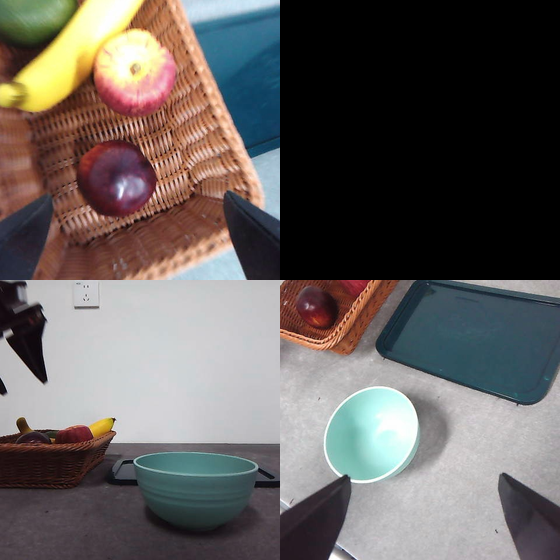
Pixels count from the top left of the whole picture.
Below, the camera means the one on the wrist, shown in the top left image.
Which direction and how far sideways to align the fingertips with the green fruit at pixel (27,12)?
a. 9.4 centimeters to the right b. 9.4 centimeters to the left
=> b
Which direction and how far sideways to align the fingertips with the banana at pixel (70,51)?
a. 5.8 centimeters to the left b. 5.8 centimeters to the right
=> a
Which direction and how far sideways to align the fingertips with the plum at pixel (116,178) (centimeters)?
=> 1.7 centimeters to the left.
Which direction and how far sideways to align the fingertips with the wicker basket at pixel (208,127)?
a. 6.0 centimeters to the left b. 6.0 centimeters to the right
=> b
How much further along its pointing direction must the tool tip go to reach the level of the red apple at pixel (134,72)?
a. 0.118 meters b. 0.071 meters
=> a
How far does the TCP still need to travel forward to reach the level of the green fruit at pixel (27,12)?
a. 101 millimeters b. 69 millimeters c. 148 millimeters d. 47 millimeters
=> c
